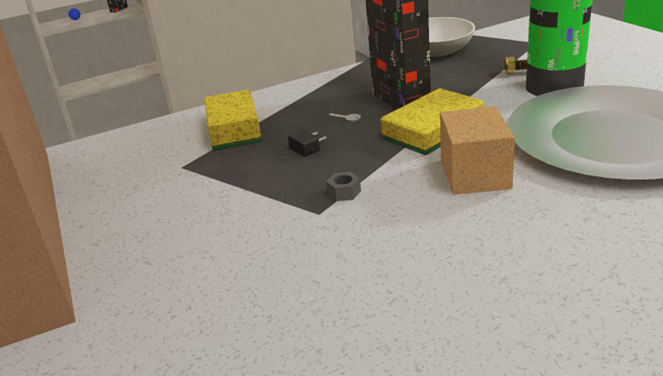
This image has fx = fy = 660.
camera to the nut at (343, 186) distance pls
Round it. 0.71 meters from the camera.
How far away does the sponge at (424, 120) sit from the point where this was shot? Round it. 0.80 meters or so.
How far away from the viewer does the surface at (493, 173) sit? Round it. Roughly 0.69 meters from the viewpoint.
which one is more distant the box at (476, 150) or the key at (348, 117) The more distant is the key.
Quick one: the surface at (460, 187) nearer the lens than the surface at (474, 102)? yes
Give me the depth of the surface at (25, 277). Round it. Approximately 0.55 meters.
